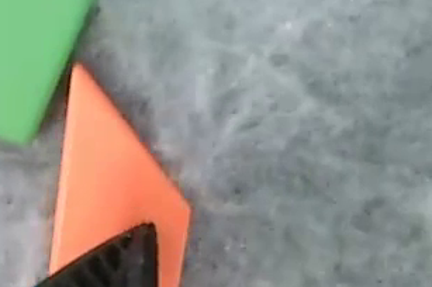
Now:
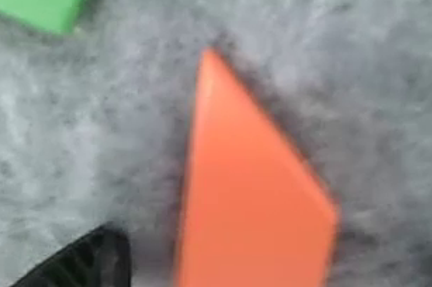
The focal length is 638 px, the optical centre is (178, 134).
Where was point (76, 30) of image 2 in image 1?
[34, 141]
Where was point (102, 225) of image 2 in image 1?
out of view
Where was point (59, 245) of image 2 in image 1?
out of view
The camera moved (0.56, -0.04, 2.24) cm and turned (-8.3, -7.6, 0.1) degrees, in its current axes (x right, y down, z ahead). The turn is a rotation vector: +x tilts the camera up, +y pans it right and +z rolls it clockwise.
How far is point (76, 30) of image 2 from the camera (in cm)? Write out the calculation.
Same point in image 1: (34, 141)
Lens distortion: small
Without the rotation = (34, 141) rotated by (8.3, 7.6, -0.1) degrees = (120, 49)
Disparity in x = 120 - 76 = 44 px
Pixels from centre = 120 - 178 = -58 px
Depth = (focal length · move right - pixels from centre · move ahead) / disparity = (638 · 0.56 - (-58) · 2.24) / 44 = (357.28 - (-129.92)) / 44 = 487.2 / 44 = 11.1 cm
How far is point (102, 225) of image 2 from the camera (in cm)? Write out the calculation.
Same point in image 1: out of view, so can't triangulate
Depth by eye ≈ 13.3 cm
